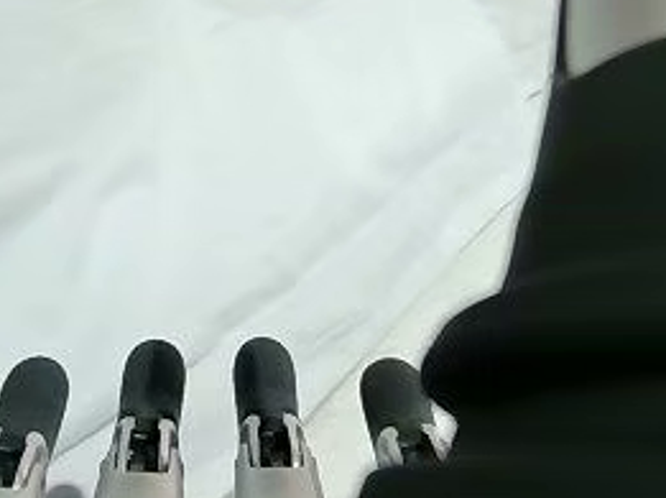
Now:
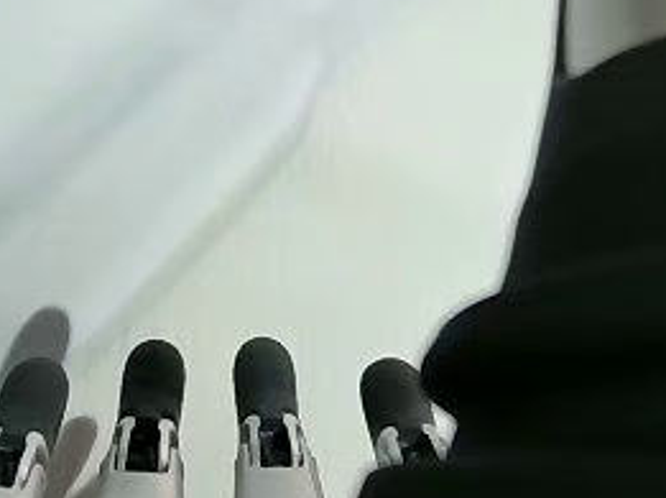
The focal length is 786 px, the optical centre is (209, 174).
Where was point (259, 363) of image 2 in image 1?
on the gripper
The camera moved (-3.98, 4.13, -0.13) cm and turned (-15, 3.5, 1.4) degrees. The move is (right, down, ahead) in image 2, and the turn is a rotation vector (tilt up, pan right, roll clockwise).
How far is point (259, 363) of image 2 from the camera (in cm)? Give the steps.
In image 1: it moves with the camera, so can't triangulate
Depth by eye ≈ 19.1 cm
